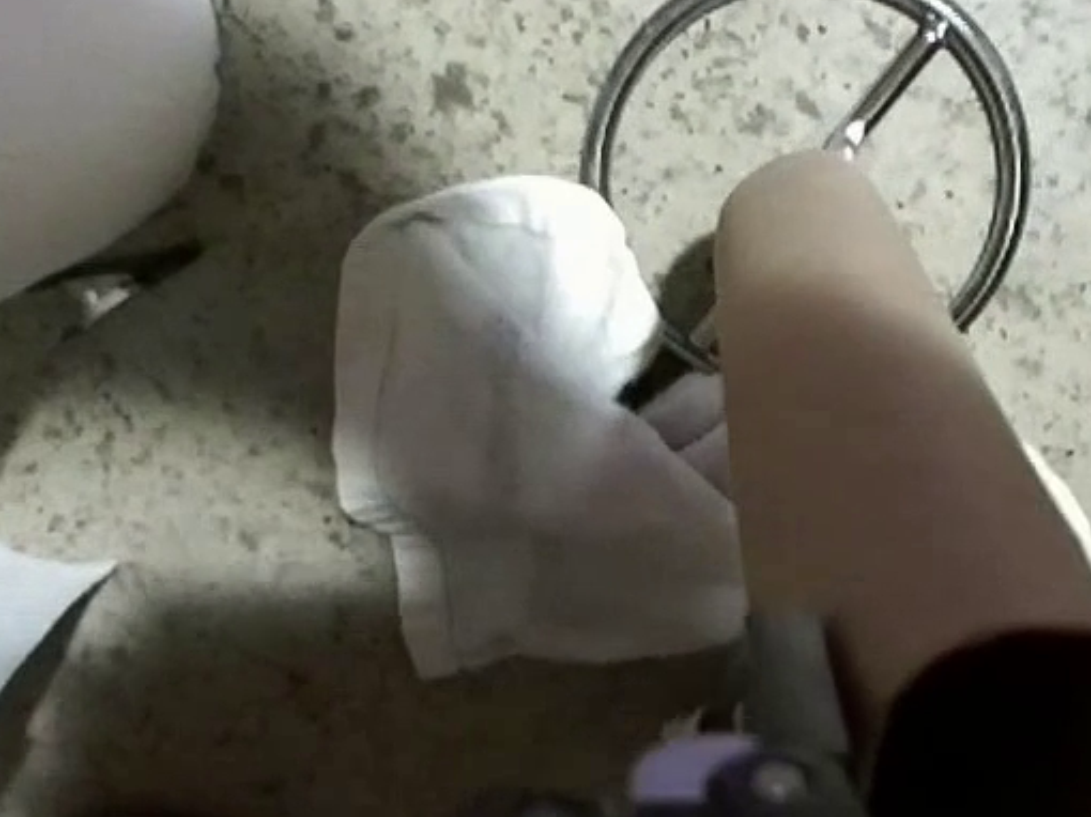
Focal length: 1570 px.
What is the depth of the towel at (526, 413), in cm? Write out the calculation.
Physical size ≈ 15.1 cm
Edge pixels: (500, 178), (553, 656)
Size in pixels = √((553 - 500)² + (656 - 178)²) = 481 px
Distance = focal length × physical size / size in pixels = 1570 × 15.1 / 481 = 49.3 cm
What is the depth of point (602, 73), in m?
0.466
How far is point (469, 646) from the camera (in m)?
0.525
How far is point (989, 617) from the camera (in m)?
0.151
